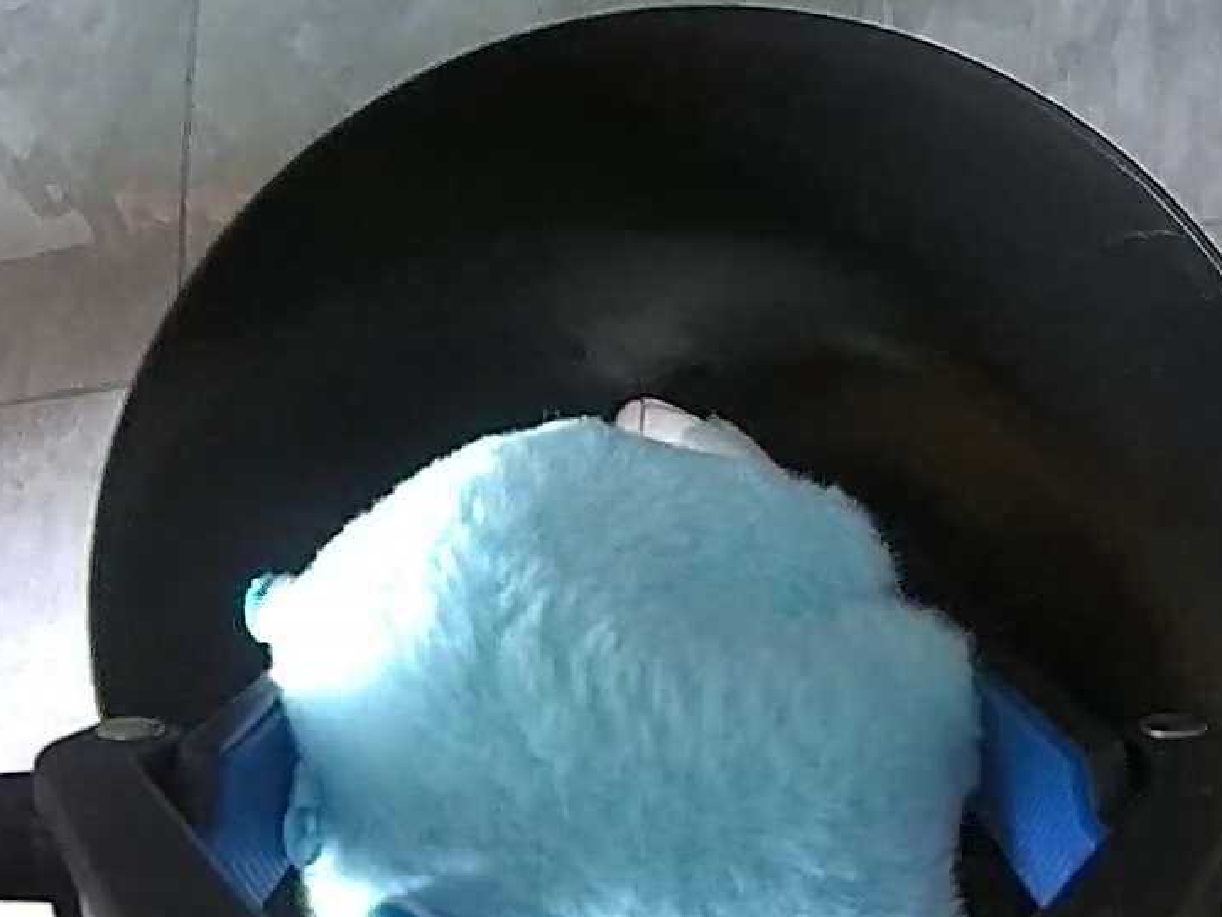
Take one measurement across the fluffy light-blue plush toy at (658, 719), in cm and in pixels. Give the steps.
Actual size ≈ 6.9 cm
Opposite edges: (284, 707), (975, 730)
Size in the image = √((975 − 284)² + (730 − 707)²) = 691 px
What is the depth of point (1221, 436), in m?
0.232
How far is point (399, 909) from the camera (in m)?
0.111
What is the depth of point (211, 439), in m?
0.233
